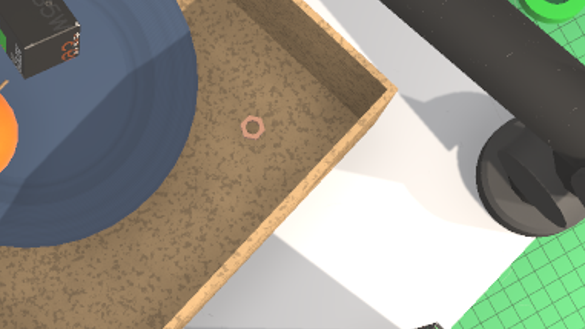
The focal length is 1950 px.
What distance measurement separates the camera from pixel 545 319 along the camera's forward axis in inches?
56.56

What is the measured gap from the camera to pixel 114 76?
4.703 ft

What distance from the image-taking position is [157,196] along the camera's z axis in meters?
1.429

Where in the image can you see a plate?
(65, 112)

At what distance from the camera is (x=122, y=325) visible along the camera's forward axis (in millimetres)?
1417

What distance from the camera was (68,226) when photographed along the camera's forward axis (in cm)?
140.8
